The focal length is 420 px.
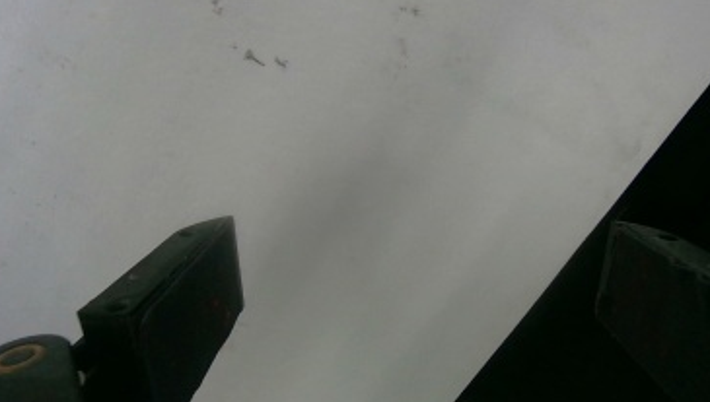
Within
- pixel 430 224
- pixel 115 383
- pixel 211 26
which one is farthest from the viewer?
pixel 430 224

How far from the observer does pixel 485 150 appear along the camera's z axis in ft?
0.67

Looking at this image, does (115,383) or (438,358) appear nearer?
(115,383)

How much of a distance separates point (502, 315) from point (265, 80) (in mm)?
175

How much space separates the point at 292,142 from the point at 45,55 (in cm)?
9.7

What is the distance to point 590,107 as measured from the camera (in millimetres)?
204

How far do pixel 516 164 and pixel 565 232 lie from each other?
0.05m

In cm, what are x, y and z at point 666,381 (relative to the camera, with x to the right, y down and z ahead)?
(5.6, 3.3, 7.2)

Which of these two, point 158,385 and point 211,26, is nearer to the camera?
point 158,385

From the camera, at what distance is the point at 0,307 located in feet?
0.63

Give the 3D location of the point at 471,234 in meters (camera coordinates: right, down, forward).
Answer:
(0.060, 0.017, 0.215)

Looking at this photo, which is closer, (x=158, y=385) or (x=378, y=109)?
(x=158, y=385)

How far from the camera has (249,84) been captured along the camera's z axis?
7.04 inches

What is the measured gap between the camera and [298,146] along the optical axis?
190mm

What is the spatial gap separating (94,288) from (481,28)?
0.21m

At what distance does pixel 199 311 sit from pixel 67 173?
0.452 feet

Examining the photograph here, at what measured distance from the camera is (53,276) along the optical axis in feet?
0.62

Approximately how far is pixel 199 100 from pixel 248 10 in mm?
41

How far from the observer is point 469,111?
196 mm

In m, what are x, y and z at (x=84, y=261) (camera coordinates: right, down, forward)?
(-0.119, 0.027, 0.190)

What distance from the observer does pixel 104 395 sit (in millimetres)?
62

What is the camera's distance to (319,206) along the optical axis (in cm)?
19.9

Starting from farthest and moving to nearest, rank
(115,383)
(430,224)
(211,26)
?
(430,224) → (211,26) → (115,383)
